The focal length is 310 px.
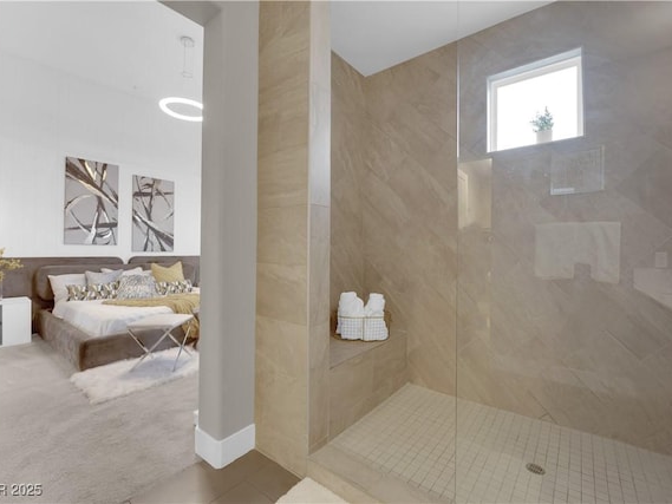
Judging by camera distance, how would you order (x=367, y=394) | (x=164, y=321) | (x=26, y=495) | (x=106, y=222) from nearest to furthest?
(x=26, y=495), (x=367, y=394), (x=164, y=321), (x=106, y=222)

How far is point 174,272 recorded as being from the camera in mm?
4662

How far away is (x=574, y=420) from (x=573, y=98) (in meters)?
1.91

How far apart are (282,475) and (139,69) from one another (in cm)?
445

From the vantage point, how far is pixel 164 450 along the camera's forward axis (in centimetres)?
181

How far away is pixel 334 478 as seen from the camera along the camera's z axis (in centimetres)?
146

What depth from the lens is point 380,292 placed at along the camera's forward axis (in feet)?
9.53

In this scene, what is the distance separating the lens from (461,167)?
2.27m

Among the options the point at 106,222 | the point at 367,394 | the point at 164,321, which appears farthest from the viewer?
the point at 106,222

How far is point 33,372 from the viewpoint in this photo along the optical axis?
289 centimetres

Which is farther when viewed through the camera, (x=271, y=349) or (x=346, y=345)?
(x=346, y=345)

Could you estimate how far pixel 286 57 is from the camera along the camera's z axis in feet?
5.53

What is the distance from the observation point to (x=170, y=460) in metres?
1.71

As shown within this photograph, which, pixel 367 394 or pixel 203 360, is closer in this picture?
pixel 203 360

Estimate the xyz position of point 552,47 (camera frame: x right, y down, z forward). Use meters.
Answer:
(1.36, -1.28, 1.88)

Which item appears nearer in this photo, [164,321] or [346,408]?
[346,408]

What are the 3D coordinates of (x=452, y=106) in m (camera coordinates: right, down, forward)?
(0.94, -1.16, 2.45)

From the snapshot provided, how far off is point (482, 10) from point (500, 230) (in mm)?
1508

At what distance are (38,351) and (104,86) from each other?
332cm

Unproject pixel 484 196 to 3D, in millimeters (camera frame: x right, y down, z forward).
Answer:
(1048, -388, 2129)

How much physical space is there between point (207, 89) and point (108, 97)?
3.72 m

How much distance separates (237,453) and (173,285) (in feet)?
11.0

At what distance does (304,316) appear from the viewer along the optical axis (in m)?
1.59
